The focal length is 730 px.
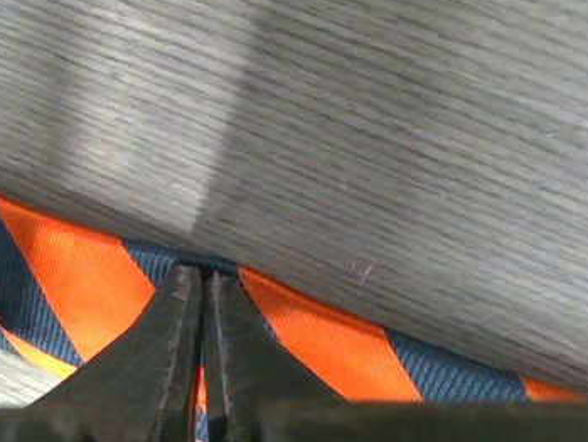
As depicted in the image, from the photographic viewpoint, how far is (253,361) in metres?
0.095

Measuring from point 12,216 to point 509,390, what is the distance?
104 millimetres

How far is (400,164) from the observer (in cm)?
12.8

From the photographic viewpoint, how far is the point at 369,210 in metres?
0.134

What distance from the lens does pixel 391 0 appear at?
0.115m

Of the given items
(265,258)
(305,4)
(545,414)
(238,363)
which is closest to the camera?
(545,414)

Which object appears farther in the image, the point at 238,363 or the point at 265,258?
the point at 265,258

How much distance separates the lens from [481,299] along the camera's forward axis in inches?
5.40

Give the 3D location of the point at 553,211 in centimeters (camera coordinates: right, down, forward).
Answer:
(4.2, -0.2, 12.5)

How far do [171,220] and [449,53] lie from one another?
0.208 ft

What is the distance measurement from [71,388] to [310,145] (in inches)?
2.51

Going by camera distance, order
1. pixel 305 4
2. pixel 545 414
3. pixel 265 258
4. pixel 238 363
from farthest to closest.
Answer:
1. pixel 265 258
2. pixel 305 4
3. pixel 238 363
4. pixel 545 414

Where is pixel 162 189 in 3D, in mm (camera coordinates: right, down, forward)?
(-26, -6, 144)

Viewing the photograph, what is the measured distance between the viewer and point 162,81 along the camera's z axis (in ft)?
0.434

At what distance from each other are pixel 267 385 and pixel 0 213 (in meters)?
0.087

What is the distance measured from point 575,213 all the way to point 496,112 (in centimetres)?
2.2

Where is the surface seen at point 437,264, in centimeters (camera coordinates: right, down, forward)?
(2.6, 0.8, 13.6)

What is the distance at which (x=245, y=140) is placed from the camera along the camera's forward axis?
13.4 centimetres

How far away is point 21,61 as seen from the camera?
138 millimetres

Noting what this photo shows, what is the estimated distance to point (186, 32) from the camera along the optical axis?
127mm

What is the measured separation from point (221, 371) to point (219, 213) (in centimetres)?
5.4

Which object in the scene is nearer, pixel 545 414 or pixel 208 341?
pixel 545 414

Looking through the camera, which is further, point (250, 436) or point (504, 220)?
point (504, 220)
